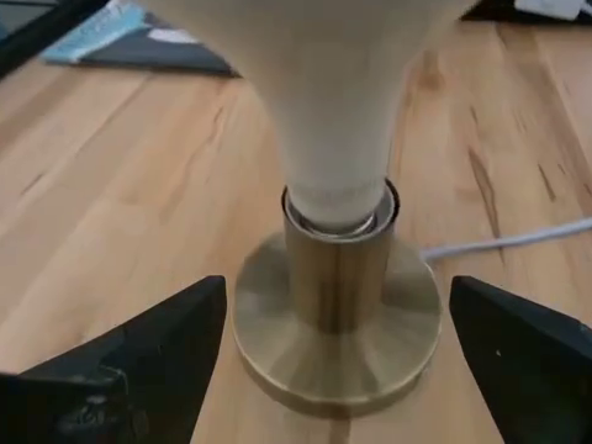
**Question:** How far off is the spot at [459, 234] from whoever took this picture? No need to be exact. Spell it out.
**Answer:** twenty-three centimetres

**Question:** How far off is the spot at [337, 184] from whoever took this picture? No need to be exact. Spell it out.
**Answer:** eleven centimetres

**Question:** How far off is the spot at [359, 341] from whoever took this picture? No need to be exact. Spell it out.
**Answer:** seventeen centimetres

**Question:** How far off is the spot at [412, 30] from whoever took this picture? No need to be exact. Spell it out.
**Answer:** seven centimetres

**Question:** How far off is the spot at [452, 122] from whoever took this picture? No need to be exact. Spell it out.
**Answer:** thirty centimetres

**Question:** How far off is the spot at [28, 193] from whoever took this picture? No need to be exact. Spell it out.
**Answer:** twenty-seven centimetres

**Question:** What is the distance between the camera and the spot at [580, 72]? No need to be exact. Spell it out.
**Answer:** thirty-four centimetres

**Question:** What's the length of the vector from the spot at [459, 234] to the spot at [412, 30]? No need to be exact. Spell it out.
**Answer:** seventeen centimetres

